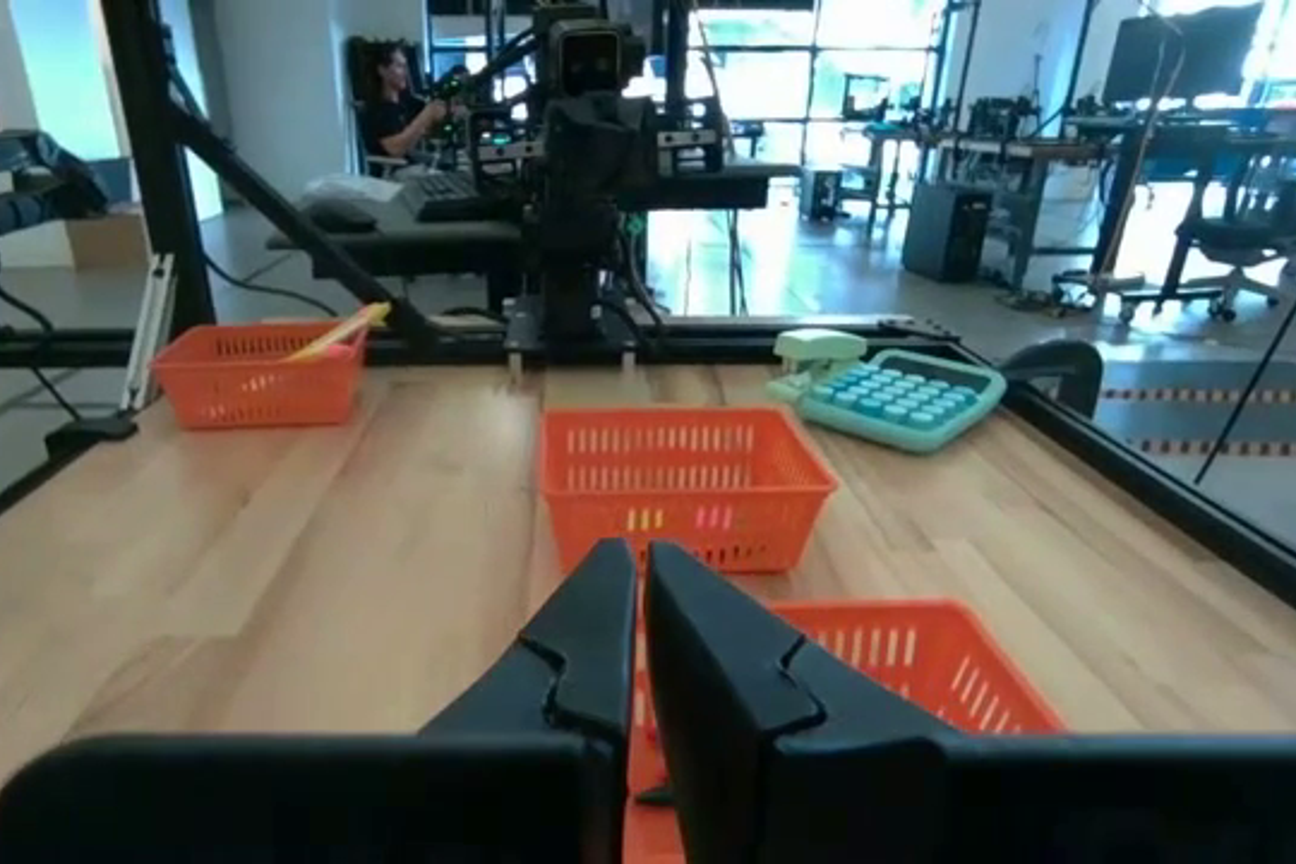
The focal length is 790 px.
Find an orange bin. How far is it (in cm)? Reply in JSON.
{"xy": [234, 385], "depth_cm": 59.1}
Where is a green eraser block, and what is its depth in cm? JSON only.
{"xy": [810, 344], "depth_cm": 65.6}
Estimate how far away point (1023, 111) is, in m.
3.796
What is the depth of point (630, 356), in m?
0.743
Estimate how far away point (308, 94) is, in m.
4.244
